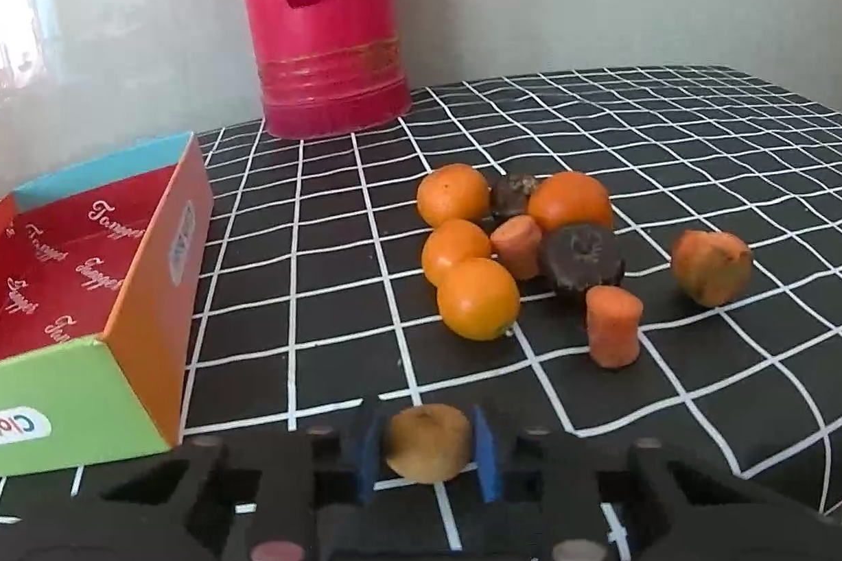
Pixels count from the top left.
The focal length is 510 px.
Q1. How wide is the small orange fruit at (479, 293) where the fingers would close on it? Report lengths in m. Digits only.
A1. 0.031

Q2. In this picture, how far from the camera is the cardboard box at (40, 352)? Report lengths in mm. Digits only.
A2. 125

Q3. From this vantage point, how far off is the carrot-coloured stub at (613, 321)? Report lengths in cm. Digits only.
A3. 17.4

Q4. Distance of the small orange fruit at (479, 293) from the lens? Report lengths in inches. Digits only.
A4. 7.4

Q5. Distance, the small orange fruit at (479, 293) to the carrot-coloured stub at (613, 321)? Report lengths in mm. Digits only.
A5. 50

